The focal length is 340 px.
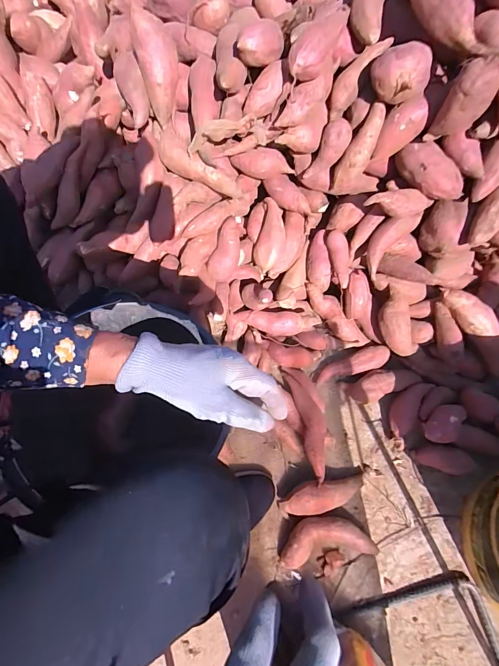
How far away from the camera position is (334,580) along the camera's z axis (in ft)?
1.97

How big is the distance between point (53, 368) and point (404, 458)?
0.65m

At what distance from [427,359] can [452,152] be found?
1.213ft

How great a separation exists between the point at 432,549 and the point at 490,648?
0.548 feet

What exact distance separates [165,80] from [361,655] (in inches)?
37.02

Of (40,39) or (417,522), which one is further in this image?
(40,39)

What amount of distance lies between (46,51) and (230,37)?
0.51 metres

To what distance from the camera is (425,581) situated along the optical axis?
60.7cm

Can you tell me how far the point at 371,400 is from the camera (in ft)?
2.17

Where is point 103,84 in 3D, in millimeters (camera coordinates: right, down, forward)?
(-300, -513, 706)

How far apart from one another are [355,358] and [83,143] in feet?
2.11

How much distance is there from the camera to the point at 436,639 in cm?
58.5

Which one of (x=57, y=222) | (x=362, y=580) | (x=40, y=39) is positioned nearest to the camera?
(x=362, y=580)

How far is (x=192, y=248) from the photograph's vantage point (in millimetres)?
632

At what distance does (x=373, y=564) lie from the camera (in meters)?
0.61

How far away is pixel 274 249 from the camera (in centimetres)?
62.5

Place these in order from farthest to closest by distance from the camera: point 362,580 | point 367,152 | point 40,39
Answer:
point 40,39 > point 362,580 > point 367,152

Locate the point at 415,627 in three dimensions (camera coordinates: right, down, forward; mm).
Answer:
(283, 503, 586)

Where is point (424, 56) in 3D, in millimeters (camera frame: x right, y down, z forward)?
(243, -384, 476)

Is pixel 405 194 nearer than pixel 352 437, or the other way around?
pixel 405 194

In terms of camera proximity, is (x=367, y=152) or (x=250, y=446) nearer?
(x=367, y=152)

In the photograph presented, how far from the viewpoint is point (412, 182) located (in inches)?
22.33

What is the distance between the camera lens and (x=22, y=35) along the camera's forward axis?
2.504ft
